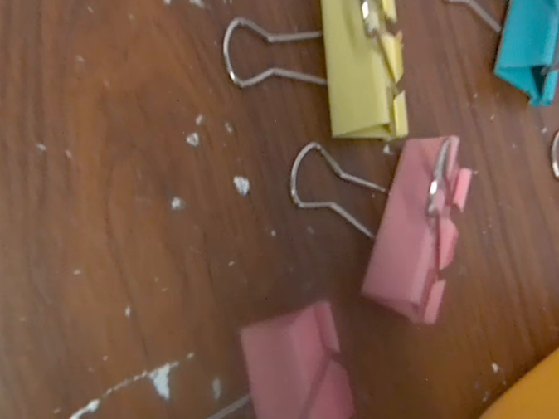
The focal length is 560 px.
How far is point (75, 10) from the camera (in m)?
0.163
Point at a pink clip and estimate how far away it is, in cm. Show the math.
Position in the image: (415, 244)
Edges: (397, 311), (443, 137)
Apparent size = sqrt((443 - 397)^2 + (311 - 137)^2) = 180 px
Physical size: about 5.5 cm
Distance = focal length * physical size / apparent size = 560 * 5.5 / 180 = 17.1 cm
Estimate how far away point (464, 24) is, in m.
0.231
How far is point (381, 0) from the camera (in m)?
0.192
